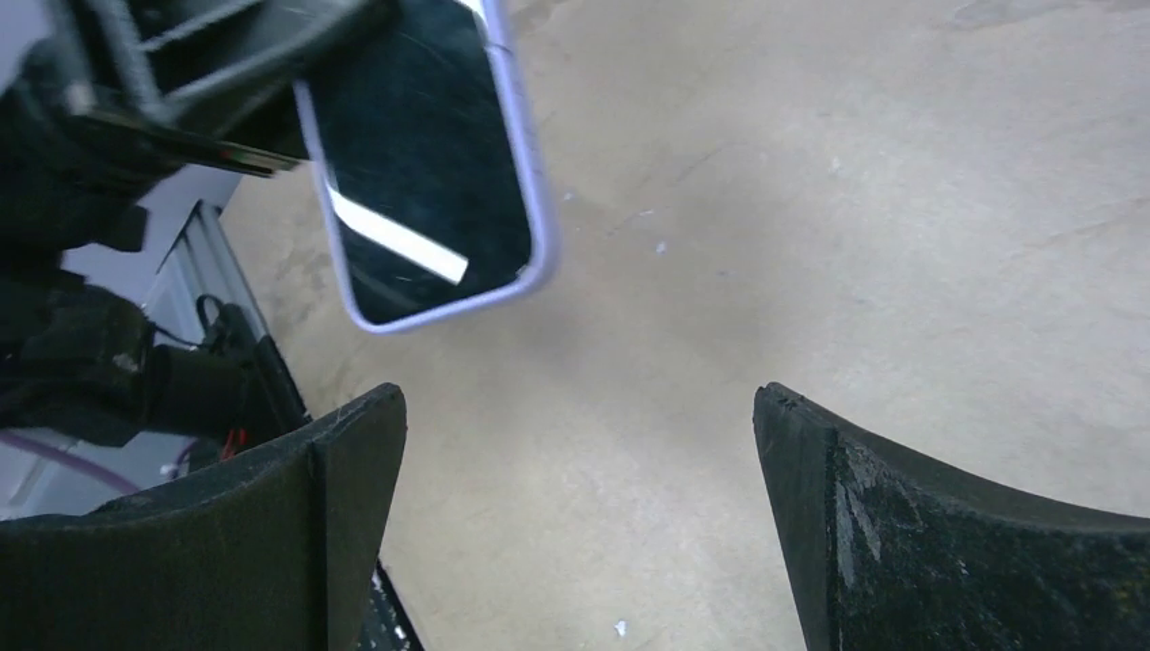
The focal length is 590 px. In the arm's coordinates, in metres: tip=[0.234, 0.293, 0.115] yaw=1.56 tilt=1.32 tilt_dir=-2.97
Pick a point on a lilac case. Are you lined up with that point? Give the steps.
Lilac case: at (537, 274)
Going straight down, the gripper lands at: (739, 452)
Gap right in the image ≈ -0.010 m
Gap up in the image ≈ 0.035 m
Image right, in the arm's axes = (cos(yaw), sin(yaw)) = (cos(1.56), sin(1.56)) = (0.011, 1.000)
Image up, in the arm's axes = (-sin(yaw), cos(yaw)) = (-1.000, 0.011)
Move = gap right × image right + gap up × image up = -0.010 × (0.011, 1.000) + 0.035 × (-1.000, 0.011) = (-0.035, -0.010) m
Target = tip + move = (0.234, 0.293) + (-0.035, -0.010) = (0.199, 0.283) m
Distance to move = √((-0.035)² + (-0.010)²) = 0.036 m
Lined up (within 0.02 m)? 0.036 ≥ 0.02, so no
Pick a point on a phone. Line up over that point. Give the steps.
Phone: at (412, 102)
Going straight down, the gripper lands at: (739, 452)
Gap right in the image ≈ -0.036 m
Gap up in the image ≈ 0.088 m
Image right, in the arm's axes = (cos(yaw), sin(yaw)) = (cos(1.56), sin(1.56)) = (0.011, 1.000)
Image up, in the arm's axes = (-sin(yaw), cos(yaw)) = (-1.000, 0.011)
Move = gap right × image right + gap up × image up = -0.036 × (0.011, 1.000) + 0.088 × (-1.000, 0.011) = (-0.088, -0.035) m
Target = tip + move = (0.234, 0.293) + (-0.088, -0.035) = (0.146, 0.258) m
Distance to move = √((-0.088)² + (-0.035)²) = 0.095 m
Lined up to begin with (within 0.02 m)? 0.095 ≥ 0.02, so no
